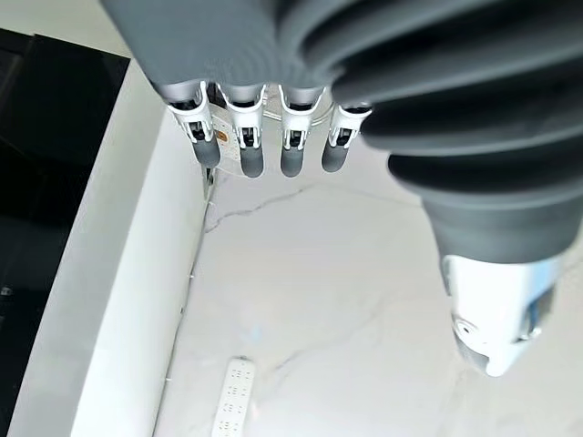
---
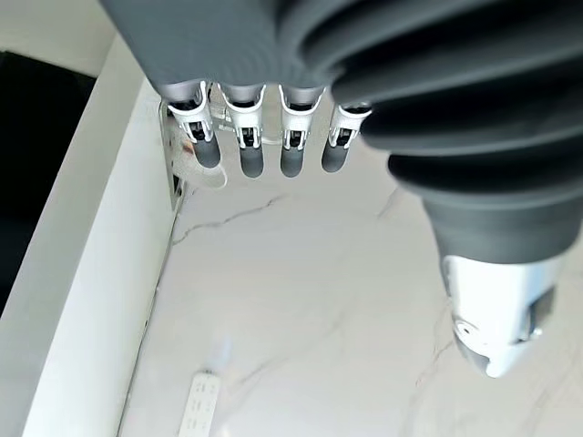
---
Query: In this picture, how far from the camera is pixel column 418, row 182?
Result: 3.2 inches
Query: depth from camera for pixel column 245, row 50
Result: 2.7 inches
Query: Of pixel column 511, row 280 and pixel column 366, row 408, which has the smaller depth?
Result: pixel column 511, row 280
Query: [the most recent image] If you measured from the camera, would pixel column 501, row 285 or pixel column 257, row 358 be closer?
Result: pixel column 501, row 285
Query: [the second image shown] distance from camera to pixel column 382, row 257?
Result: 27.9 inches
